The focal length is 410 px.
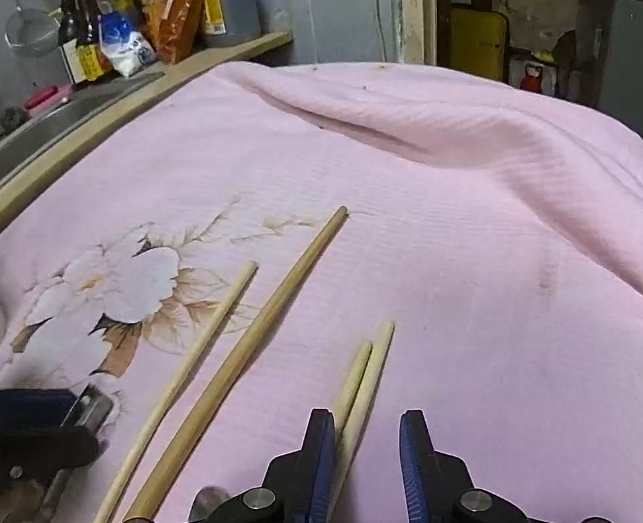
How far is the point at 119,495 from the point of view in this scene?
118mm

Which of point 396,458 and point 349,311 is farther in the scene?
point 349,311

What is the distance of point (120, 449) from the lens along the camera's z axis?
0.437 ft

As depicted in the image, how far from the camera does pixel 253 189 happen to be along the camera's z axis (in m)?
0.24

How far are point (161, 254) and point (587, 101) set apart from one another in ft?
3.75

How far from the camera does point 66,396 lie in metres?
0.15

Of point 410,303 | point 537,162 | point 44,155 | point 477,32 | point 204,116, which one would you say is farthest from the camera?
point 477,32

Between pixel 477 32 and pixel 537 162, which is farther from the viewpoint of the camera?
pixel 477 32

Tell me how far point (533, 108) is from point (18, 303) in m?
0.38

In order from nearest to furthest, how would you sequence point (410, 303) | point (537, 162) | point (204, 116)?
point (410, 303)
point (537, 162)
point (204, 116)

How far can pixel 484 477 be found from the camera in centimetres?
10.2

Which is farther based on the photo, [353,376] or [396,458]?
[353,376]

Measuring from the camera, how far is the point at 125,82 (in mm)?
632

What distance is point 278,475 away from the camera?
84mm

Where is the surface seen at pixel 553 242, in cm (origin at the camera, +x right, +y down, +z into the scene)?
(10.8, -1.2, 16.9)

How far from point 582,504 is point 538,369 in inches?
2.03

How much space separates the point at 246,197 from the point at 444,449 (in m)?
0.18

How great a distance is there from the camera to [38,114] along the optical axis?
2.244ft

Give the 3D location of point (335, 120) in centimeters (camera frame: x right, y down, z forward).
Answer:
(0.8, -10.1, 28.1)

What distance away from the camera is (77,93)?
71.4 centimetres

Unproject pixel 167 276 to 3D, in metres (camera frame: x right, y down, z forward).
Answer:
(-0.080, 0.006, 0.200)

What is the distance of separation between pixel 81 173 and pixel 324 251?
0.28m

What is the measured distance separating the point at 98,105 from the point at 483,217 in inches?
29.34
